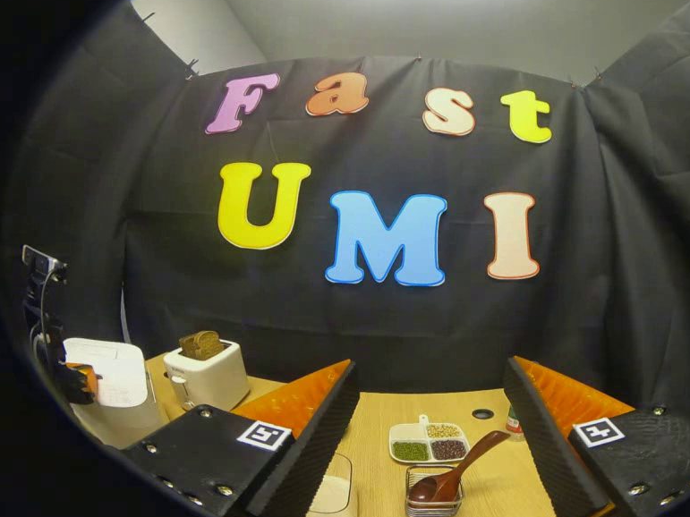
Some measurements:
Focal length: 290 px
Q1. Tell me the distance from the viewpoint to the point at (260, 326). Give it in centimeters.
A1. 89.3 centimetres

Q2. Which is closest to the camera between the point at (404, 455) and the point at (302, 219)?
A2. the point at (404, 455)

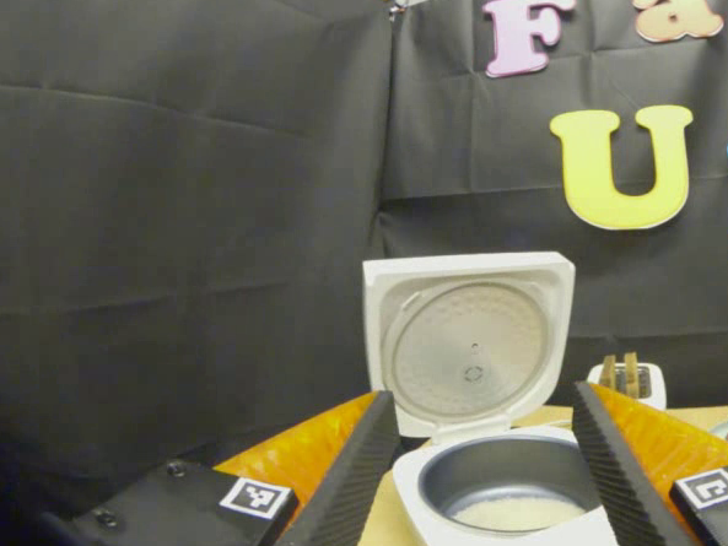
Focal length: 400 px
Q3. Tell me the distance from the viewpoint to the rice cooker at pixel (506, 512). Give it in centimeters.
A3. 40.6 centimetres

Q4. Which is closest to the camera between the toaster at pixel (629, 382) and the point at (338, 86)?
A4. the toaster at pixel (629, 382)

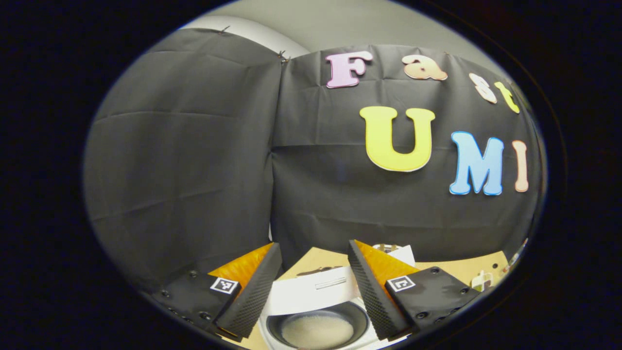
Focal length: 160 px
Q5. Tell me the distance from the viewpoint to the point at (309, 110). Give it in centimeters.
A5. 81.1 centimetres

Q6. Which is closest to the camera between the point at (236, 235) and the point at (213, 236)?
A6. the point at (213, 236)

